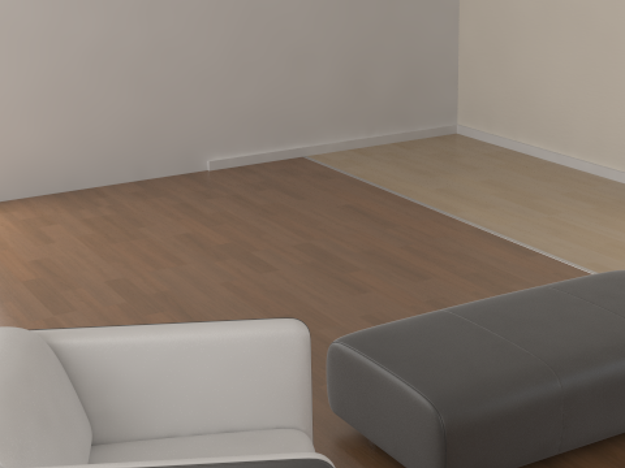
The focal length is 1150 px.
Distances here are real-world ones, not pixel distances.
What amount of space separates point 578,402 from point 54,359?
5.10ft

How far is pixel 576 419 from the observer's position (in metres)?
3.44

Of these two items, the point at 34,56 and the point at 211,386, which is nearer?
the point at 211,386

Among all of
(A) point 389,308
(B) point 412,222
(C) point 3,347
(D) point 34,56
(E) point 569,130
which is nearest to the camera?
(C) point 3,347

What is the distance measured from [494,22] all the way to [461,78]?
536 millimetres

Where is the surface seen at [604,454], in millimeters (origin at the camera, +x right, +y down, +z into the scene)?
(907, 685, 3596)

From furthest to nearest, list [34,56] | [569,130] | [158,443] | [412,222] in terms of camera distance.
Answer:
[569,130] → [34,56] → [412,222] → [158,443]

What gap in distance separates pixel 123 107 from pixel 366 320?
2683 millimetres

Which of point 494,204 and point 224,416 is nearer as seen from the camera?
point 224,416

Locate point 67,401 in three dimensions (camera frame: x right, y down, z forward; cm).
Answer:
(-59, 40, 277)

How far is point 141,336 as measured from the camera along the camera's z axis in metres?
2.90

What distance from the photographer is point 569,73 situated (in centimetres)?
692

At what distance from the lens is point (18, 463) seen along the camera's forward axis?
2328 millimetres

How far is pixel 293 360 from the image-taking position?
2945mm

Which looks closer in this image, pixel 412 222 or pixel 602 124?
pixel 412 222

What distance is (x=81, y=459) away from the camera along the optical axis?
8.93 ft

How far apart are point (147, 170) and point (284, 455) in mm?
4840

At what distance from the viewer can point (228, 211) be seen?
6.26m

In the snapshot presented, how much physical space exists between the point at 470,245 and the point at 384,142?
2.22m

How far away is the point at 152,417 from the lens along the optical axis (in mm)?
2960

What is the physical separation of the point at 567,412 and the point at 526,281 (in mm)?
1731

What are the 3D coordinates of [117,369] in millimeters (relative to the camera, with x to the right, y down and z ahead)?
(-490, 342, 2914)

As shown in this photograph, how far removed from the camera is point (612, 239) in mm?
5648
